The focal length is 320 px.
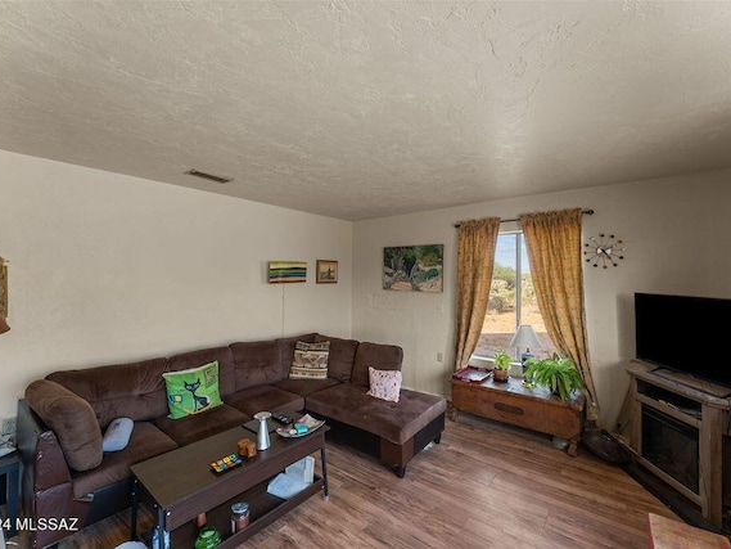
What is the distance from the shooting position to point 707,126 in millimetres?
1880

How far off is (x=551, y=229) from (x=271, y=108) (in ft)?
9.60

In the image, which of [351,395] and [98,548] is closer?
[98,548]

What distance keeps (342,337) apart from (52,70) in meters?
4.21

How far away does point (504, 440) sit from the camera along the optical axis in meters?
3.21

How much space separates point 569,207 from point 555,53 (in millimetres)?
2399

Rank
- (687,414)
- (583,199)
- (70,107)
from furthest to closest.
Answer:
(583,199) > (687,414) > (70,107)

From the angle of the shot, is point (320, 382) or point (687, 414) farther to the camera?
point (320, 382)

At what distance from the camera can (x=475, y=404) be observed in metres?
3.37

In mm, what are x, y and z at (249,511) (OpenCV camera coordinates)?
(-737, 1512, 2081)

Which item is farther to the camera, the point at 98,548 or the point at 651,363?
the point at 651,363

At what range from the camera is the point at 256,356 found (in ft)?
11.6

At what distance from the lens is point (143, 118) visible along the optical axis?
6.18 ft

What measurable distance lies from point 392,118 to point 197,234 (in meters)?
2.54

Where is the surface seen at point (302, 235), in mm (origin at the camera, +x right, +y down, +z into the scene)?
(-865, -532, 4482)

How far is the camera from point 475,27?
1.16m

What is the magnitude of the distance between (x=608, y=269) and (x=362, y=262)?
309 cm

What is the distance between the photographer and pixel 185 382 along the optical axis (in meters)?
2.85

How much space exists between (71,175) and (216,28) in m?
2.35

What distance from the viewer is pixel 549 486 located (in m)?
2.49

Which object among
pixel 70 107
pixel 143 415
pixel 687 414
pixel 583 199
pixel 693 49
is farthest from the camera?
pixel 583 199

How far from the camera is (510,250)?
12.3 ft

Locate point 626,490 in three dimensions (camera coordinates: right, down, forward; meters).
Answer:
(1.99, 1.65, 2.43)
